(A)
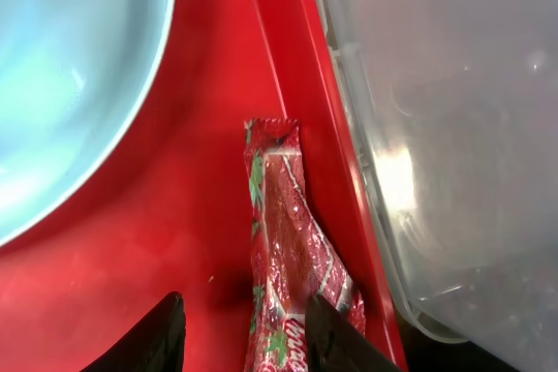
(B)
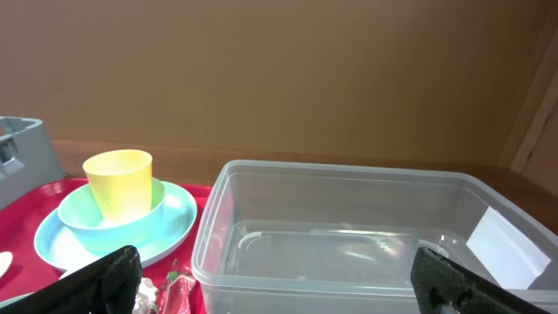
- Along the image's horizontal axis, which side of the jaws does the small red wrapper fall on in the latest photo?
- left
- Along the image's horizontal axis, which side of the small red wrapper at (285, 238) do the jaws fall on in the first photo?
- left
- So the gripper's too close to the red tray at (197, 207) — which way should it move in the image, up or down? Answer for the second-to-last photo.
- down
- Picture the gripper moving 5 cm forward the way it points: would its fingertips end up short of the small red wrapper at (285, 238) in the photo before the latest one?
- no
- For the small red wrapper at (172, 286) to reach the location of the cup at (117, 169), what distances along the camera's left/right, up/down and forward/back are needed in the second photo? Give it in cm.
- 9.1 cm left, 11.3 cm up and 6.2 cm forward
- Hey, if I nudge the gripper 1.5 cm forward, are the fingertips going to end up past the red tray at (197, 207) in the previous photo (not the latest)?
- no
